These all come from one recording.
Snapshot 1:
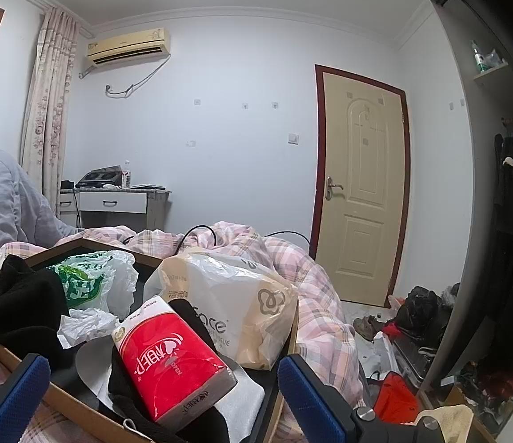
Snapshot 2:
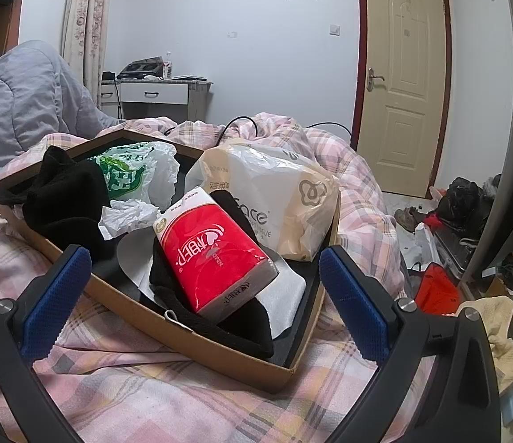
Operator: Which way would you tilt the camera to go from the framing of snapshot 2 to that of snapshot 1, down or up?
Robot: Up.
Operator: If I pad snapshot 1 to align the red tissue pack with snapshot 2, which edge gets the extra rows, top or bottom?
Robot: Bottom.
